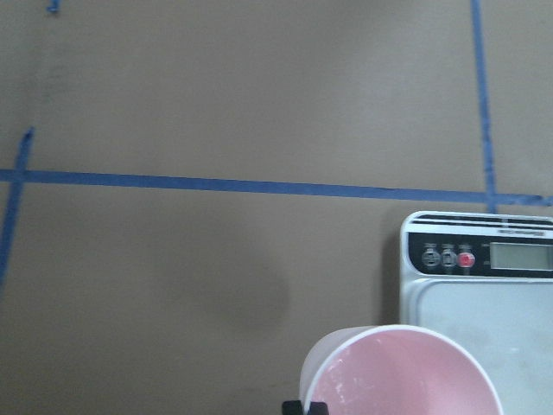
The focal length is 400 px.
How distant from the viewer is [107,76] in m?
0.343

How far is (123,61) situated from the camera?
34.7cm

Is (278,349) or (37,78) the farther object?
(37,78)

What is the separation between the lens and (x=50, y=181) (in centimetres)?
32.1

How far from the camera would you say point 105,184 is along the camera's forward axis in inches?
12.80

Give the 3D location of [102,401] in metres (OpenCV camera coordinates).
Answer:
(-0.128, 0.141, 0.294)

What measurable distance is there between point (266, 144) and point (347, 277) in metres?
0.132

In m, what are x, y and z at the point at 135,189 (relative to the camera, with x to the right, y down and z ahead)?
(-0.115, -0.016, 0.327)

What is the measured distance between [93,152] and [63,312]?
128 mm

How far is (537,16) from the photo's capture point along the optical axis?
0.404 metres

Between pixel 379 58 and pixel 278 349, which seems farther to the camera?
pixel 379 58

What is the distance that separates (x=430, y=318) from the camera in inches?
12.01

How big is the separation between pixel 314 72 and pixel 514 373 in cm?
29.6

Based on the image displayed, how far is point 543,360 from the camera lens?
0.311m

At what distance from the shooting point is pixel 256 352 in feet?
1.024

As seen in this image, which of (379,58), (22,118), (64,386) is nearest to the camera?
(64,386)

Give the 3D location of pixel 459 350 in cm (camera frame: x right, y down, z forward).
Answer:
(9.3, 7.2, 20.5)

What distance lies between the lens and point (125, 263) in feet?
1.033

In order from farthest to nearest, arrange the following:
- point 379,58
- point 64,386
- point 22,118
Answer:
point 379,58
point 22,118
point 64,386

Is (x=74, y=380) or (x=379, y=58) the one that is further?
(x=379, y=58)

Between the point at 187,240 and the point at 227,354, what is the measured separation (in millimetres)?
94

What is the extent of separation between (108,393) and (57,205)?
0.149m

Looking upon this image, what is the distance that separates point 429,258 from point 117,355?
0.253 m
